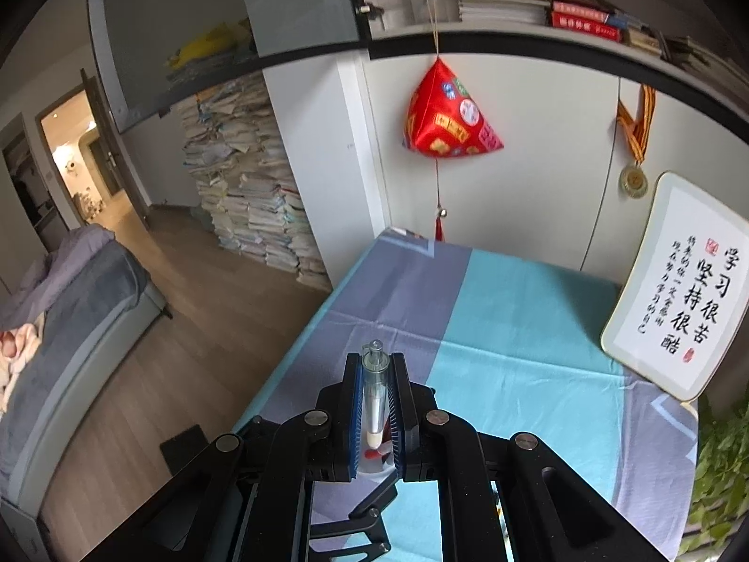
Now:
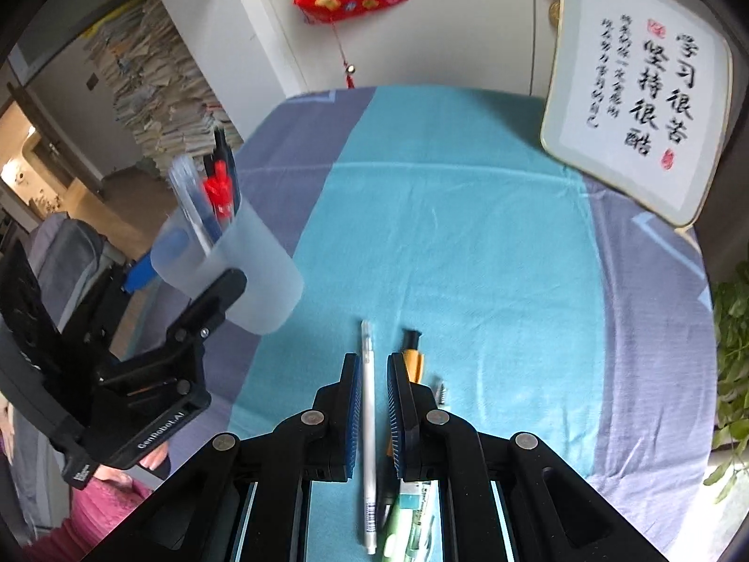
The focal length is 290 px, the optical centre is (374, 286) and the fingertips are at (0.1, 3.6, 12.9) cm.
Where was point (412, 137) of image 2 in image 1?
[504, 322]
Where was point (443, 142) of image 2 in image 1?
[528, 332]
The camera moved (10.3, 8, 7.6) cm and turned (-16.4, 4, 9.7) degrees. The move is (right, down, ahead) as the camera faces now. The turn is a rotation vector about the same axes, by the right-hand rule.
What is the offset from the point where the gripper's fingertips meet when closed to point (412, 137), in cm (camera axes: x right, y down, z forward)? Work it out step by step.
In image 1: (504, 322)
Lens distortion: too large to triangulate
Depth: about 27.9 cm
Right of the camera: about 4.1 cm
Down from the camera: about -16.0 cm
Offset = (right, down, depth) - fingertips = (4.1, -16.0, 27.9) - (0.1, 3.6, 12.9) = (4.0, -19.6, 15.0) cm
Between the fingers? no
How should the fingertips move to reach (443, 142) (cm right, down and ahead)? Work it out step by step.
In image 1: (528, 332)
Lens distortion: too large to triangulate
Depth: about 26.7 cm
Right of the camera: about 7.1 cm
Down from the camera: about -14.9 cm
Offset = (right, down, depth) - fingertips = (7.1, -14.9, 26.7) - (0.1, 3.6, 12.9) = (7.0, -18.5, 13.8) cm
Between the fingers? no
